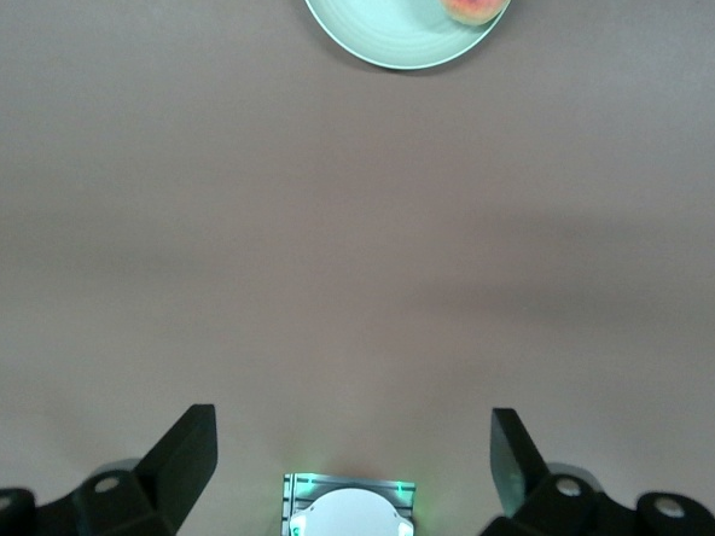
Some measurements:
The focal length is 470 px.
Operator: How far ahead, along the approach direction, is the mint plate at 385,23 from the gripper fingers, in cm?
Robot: Approx. 35.3 centimeters.
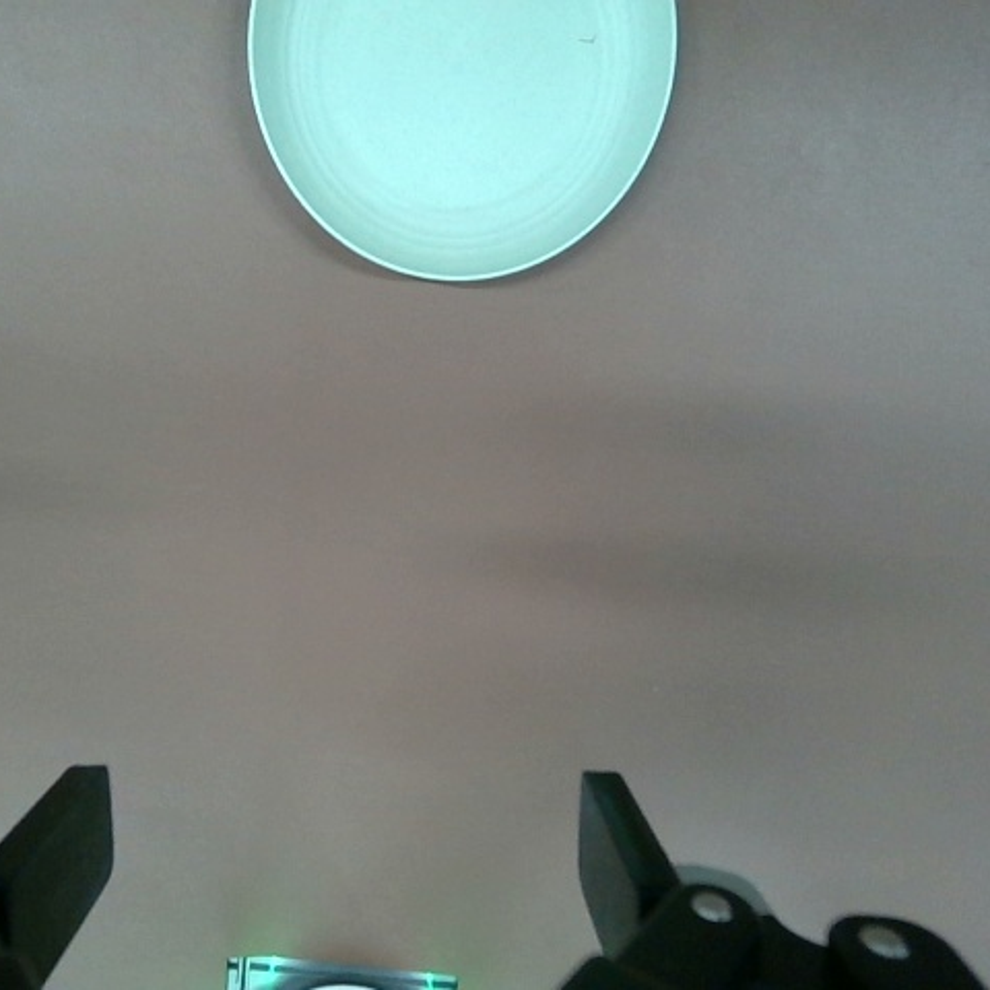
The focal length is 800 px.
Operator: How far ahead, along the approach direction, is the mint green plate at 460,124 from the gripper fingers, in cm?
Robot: Approx. 31.1 centimeters.
